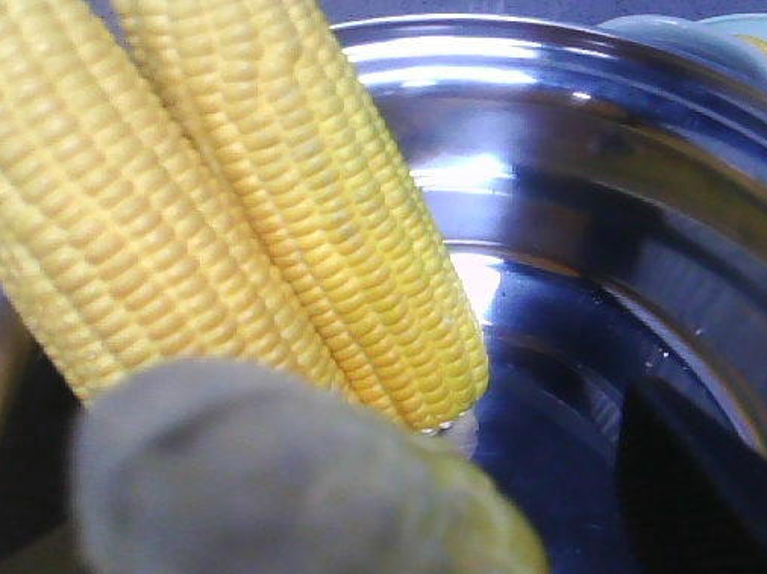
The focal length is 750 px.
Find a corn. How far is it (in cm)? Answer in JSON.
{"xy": [225, 24], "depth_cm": 16.4}
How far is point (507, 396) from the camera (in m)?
0.269
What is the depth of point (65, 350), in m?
0.153
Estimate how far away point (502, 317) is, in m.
0.275
